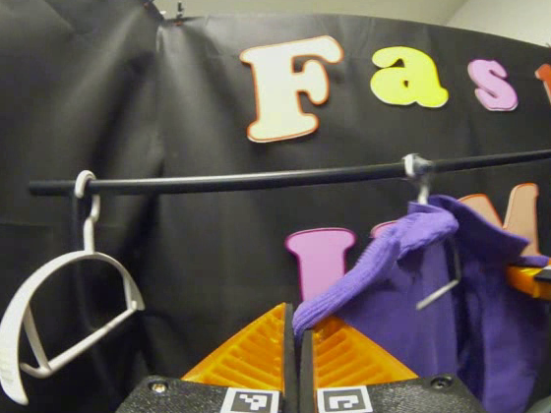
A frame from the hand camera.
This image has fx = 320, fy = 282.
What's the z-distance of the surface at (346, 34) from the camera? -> Its depth is about 79.5 centimeters.
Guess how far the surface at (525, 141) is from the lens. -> It's about 73.0 centimeters away.
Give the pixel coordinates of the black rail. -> (297, 176)
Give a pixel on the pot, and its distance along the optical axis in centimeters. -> I don't see the pot anywhere in the frame.
